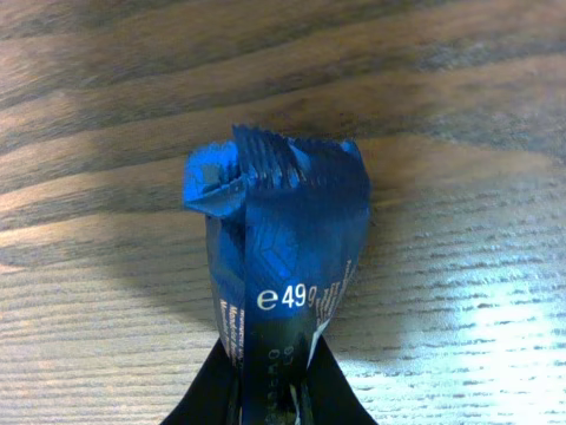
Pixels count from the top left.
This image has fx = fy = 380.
| camera depth of pixel (531, 149) (centimetres) | 7.6 |
| estimated depth of pixel (375, 100) (centimetres) | 7.8 |
| pixel (436, 170) distance from viewpoint (centimetres) | 8.0 |
| larger camera distance pixel (547, 106) or pixel (87, 273) | pixel (87, 273) |
| sensor-to-pixel (342, 97) distance (centimetres) | 7.9 |
| pixel (533, 399) camera distance (centimetres) | 9.5 |
